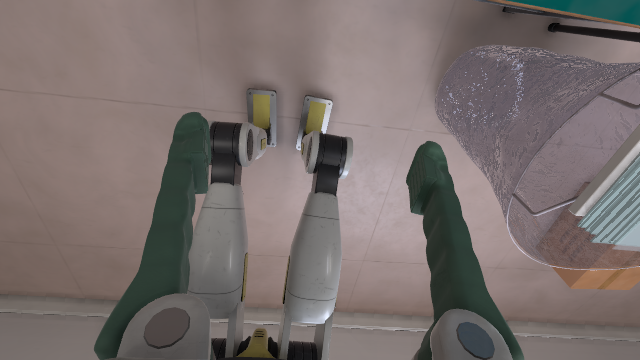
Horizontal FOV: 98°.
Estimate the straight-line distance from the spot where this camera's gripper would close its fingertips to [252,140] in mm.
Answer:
461

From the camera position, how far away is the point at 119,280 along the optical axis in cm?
159.1

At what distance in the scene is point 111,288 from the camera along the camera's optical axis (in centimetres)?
163.0

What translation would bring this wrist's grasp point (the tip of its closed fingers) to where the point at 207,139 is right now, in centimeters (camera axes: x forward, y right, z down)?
(-1.7, -6.1, -0.4)

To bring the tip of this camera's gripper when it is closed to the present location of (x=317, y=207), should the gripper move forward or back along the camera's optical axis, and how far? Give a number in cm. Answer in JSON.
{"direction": "forward", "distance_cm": 38.0}

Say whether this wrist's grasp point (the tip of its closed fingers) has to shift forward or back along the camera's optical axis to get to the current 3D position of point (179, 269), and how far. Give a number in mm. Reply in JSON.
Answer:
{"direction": "back", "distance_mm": 93}

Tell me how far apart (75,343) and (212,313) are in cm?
160.6

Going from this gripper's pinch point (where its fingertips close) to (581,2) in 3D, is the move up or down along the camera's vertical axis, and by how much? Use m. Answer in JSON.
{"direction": "up", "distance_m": 0.132}

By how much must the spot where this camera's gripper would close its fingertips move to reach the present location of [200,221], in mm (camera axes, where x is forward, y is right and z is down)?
(347, -221, 97)

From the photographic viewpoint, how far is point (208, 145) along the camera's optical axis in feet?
0.53

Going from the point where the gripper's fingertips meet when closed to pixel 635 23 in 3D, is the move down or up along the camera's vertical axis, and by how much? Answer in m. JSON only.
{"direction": "up", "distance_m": 0.120}

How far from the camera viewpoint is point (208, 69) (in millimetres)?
964

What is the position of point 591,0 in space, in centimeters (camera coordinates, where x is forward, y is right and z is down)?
(23.6, 23.0, -15.2)

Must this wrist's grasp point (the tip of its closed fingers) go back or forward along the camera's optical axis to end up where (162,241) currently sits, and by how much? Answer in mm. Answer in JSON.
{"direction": "back", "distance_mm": 89}

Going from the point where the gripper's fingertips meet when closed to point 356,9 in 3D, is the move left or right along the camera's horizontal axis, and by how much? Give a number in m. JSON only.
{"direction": "right", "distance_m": 0.118}

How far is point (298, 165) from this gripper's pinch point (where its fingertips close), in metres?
1.02

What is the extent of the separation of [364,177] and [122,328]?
1.20 metres

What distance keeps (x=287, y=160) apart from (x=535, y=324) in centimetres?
216.2

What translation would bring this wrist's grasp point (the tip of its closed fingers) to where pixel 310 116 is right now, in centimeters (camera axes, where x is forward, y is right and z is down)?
(85.7, -3.2, -21.6)

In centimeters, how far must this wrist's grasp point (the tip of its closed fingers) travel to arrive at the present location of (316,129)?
89.2
